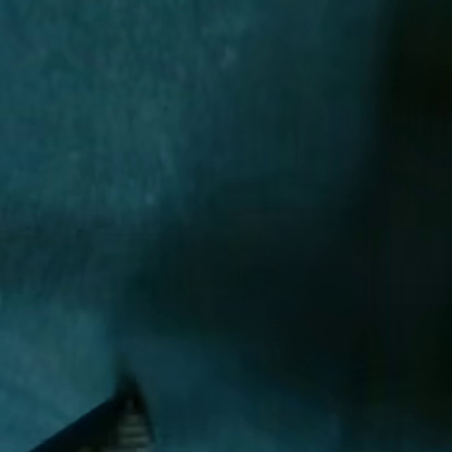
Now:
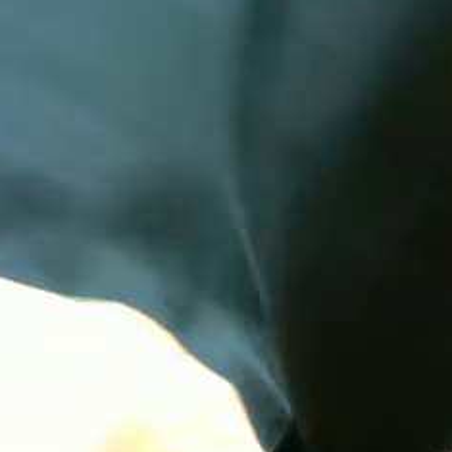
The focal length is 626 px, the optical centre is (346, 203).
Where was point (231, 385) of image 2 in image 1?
out of view
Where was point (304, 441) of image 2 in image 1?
on the gripper
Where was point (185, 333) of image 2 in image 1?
out of view
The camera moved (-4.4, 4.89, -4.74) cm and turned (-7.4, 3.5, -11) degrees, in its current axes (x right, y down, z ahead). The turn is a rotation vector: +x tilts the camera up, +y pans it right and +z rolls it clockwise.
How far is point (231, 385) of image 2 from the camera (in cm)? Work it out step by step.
In image 1: out of view, so can't triangulate
Depth by eye ≈ 24.3 cm
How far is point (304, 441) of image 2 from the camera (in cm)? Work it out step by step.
In image 1: it moves with the camera, so can't triangulate
Depth by eye ≈ 7.6 cm
